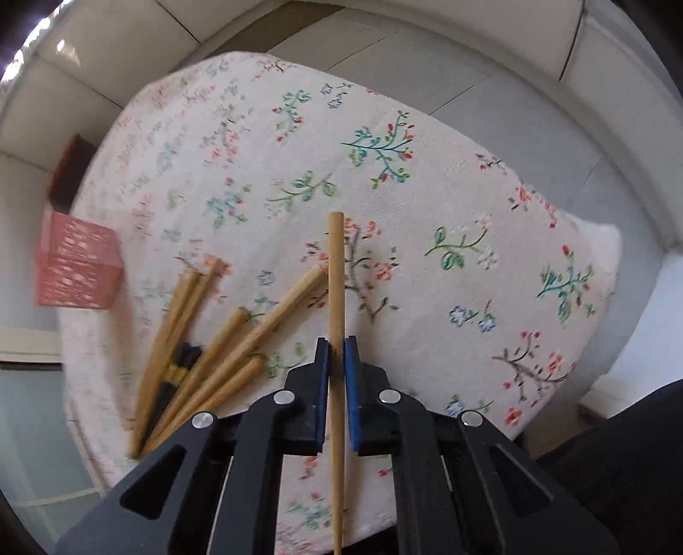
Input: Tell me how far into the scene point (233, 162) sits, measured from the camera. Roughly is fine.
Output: 17 cm
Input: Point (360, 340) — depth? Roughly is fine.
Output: 13 cm
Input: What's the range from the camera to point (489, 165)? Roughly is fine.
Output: 12 cm
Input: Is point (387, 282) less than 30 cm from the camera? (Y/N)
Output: Y
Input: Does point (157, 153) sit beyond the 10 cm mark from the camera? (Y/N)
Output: Y
